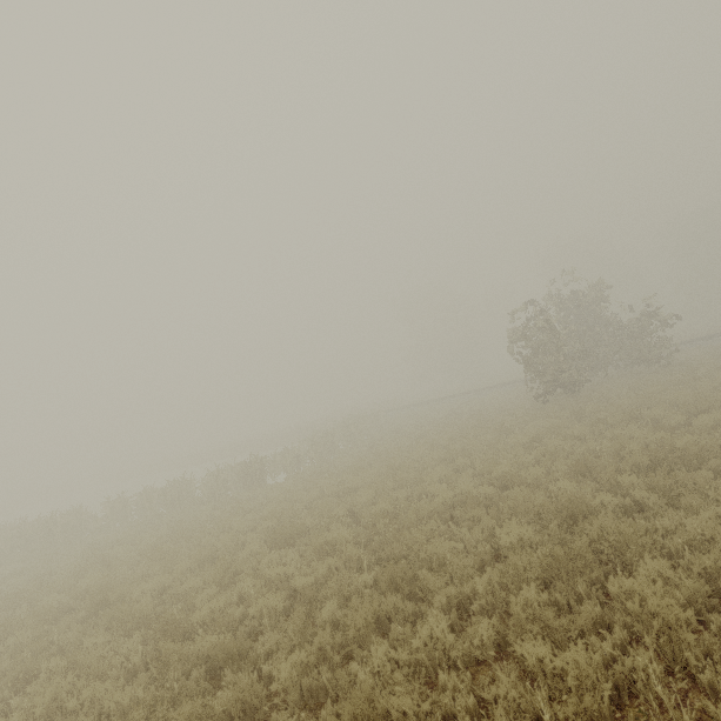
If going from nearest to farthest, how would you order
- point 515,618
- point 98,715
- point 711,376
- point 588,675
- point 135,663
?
point 588,675 → point 515,618 → point 98,715 → point 135,663 → point 711,376

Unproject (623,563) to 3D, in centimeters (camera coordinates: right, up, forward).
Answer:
(398, -308, 575)

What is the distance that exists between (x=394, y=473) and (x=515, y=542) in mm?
7704

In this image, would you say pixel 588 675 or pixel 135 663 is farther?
pixel 135 663

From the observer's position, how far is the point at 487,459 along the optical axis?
12658 mm

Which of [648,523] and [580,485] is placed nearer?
[648,523]

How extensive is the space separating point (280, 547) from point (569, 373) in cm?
1659

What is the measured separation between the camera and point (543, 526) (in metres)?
7.40

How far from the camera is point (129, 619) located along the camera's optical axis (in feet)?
25.7

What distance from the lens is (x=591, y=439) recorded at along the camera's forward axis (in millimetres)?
12446

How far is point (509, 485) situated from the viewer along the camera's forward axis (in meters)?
9.98

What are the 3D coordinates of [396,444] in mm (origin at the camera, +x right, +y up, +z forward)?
(2078, -4782, 21527)

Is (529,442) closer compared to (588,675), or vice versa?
(588,675)

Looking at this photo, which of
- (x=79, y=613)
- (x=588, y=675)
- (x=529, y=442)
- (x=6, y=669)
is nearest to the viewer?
(x=588, y=675)

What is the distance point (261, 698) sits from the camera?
499 cm

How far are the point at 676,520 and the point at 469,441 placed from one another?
30.4 ft

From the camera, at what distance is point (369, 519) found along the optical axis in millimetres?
9931

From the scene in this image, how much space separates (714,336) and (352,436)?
91.4 feet

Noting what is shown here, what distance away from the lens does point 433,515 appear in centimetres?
921
